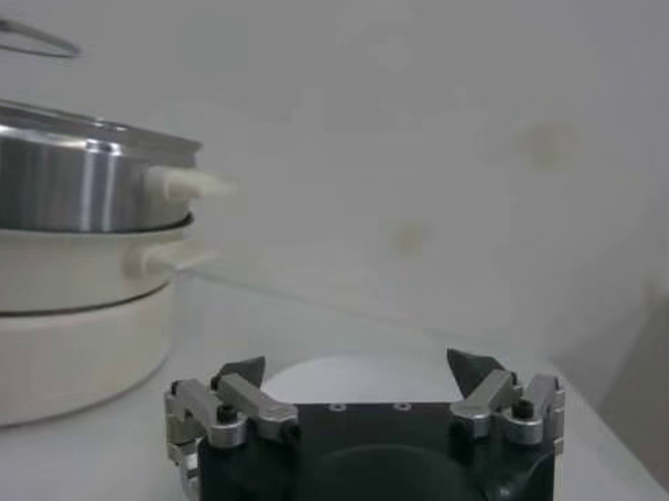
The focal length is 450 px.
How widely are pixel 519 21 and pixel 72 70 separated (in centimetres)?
68.1

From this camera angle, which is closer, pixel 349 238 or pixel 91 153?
pixel 91 153

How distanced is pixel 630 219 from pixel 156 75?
2.464 ft

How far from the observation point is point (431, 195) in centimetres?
67.5

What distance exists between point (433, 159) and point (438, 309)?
231 millimetres

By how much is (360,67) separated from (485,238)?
31.5 centimetres

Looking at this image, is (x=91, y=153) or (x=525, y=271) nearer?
(x=91, y=153)

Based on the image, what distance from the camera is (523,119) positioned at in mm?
644

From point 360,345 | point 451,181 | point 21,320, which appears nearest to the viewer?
point 21,320

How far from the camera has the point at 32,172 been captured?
0.277 meters

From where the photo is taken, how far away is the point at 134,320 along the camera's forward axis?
36.0 centimetres

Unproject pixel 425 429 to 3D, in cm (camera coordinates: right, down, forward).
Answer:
(3.1, 6.1, 15.1)

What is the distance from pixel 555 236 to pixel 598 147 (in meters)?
0.139

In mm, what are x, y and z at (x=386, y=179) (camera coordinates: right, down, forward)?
(78, -107, 679)

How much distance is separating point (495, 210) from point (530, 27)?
0.256m

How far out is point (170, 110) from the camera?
70.7 cm

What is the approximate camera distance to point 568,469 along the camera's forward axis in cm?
38.0

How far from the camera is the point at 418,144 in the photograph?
2.183 feet

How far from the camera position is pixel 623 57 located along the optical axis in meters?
0.617

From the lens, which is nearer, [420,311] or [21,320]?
[21,320]

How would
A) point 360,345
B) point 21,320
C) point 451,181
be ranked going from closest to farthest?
1. point 21,320
2. point 360,345
3. point 451,181

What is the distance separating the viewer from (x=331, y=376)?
0.455 m

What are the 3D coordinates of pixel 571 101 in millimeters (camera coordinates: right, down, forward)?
(337, -211, 633)
